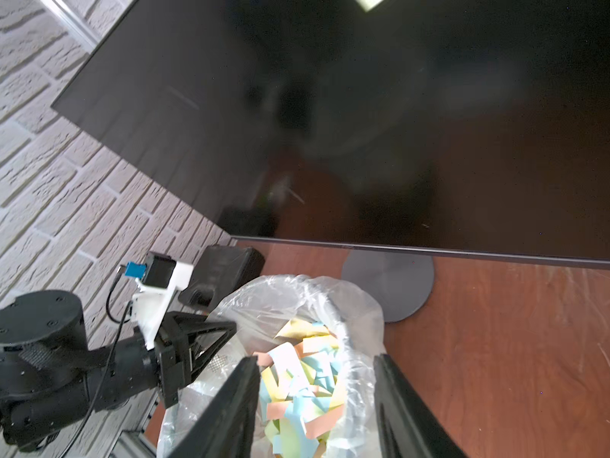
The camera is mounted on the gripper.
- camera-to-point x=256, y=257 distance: 72.6 cm
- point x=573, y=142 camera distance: 15.8 cm
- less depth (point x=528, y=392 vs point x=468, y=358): point x=528, y=392
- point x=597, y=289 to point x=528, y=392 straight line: 17.5 cm
